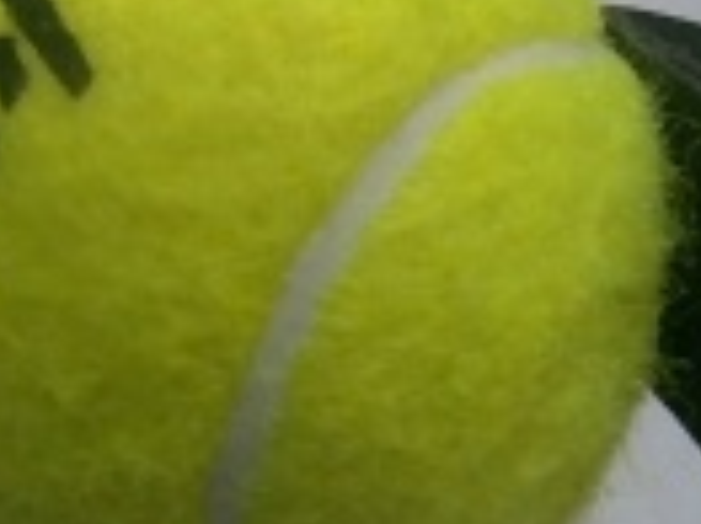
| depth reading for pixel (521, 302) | 0.079 m |
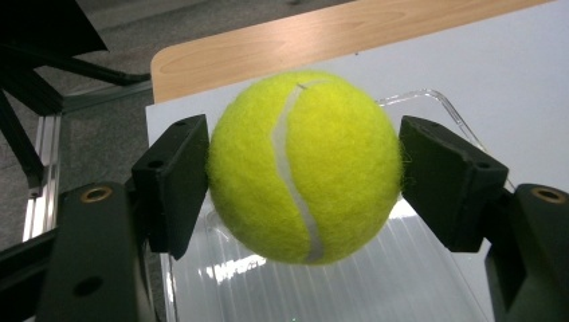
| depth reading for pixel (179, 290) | 0.181 m |
